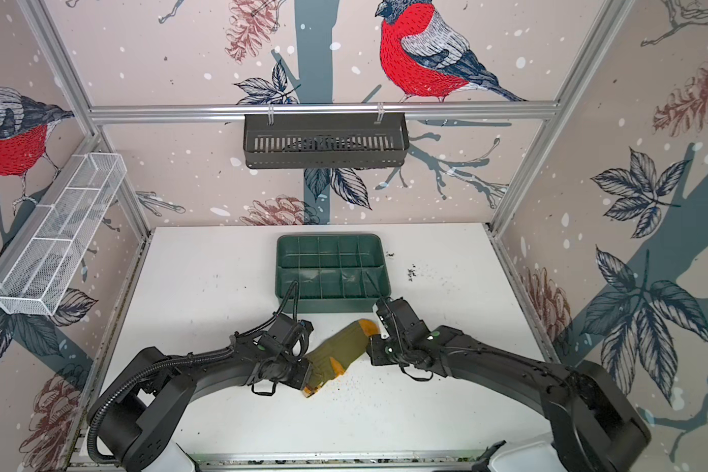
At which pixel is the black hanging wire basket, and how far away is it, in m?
(272, 140), 0.952 m
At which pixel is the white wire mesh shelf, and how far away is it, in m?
(55, 233), 0.787 m
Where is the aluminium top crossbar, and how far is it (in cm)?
(99, 113), 93.8 cm
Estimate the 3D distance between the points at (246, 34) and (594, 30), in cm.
76.6
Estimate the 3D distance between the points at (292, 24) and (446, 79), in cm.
39.4
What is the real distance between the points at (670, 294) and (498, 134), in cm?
55.8
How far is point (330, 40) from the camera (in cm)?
85.0
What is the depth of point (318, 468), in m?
0.797
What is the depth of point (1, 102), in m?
0.704
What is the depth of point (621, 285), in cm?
76.6
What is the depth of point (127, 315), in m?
1.023
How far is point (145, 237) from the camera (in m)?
1.257
